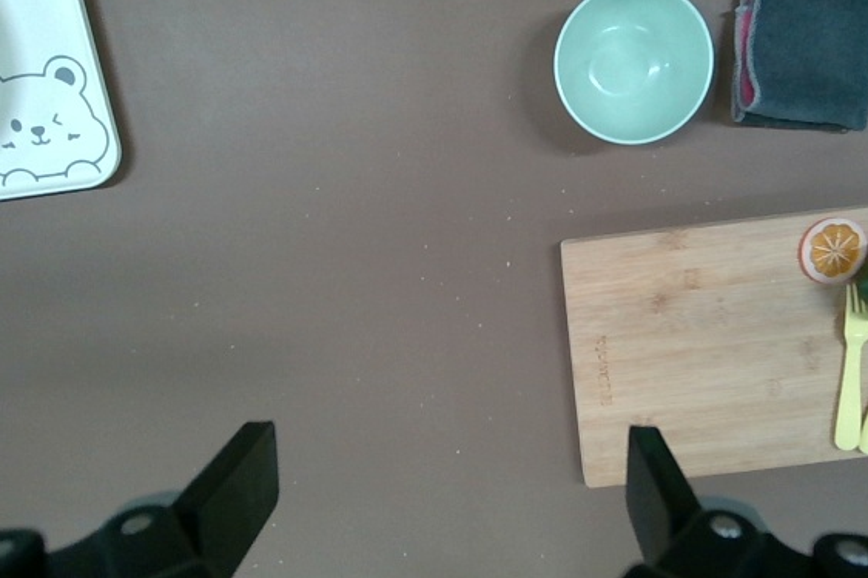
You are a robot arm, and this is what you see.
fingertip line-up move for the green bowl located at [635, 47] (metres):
right: 0.125, up: 0.163
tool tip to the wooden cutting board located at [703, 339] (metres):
0.412
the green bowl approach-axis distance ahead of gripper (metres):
0.332
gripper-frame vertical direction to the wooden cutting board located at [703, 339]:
down
